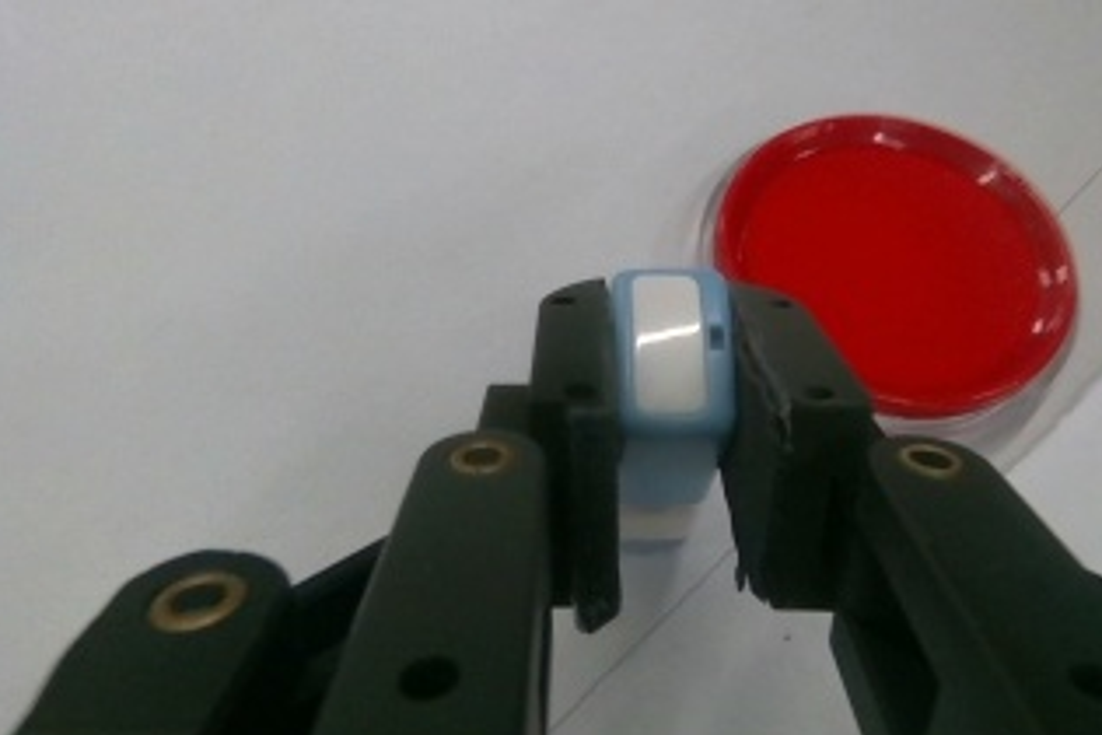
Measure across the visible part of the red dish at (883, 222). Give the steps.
Real size ~ 7.4 cm
Edges: (774, 137), (1038, 372)
Size in the image = sqrt((1038 - 774)**2 + (372 - 137)**2) = 353 px
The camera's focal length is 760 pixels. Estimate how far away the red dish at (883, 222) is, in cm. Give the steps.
Depth = focal length * real size / size in the image = 760 * 7.4 / 353 = 15.9 cm
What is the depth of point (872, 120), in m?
0.171
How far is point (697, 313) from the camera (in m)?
0.105
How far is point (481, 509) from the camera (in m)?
0.071
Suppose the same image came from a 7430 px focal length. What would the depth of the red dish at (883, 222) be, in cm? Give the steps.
Depth = focal length * real size / size in the image = 7430 * 7.4 / 353 = 155.8 cm
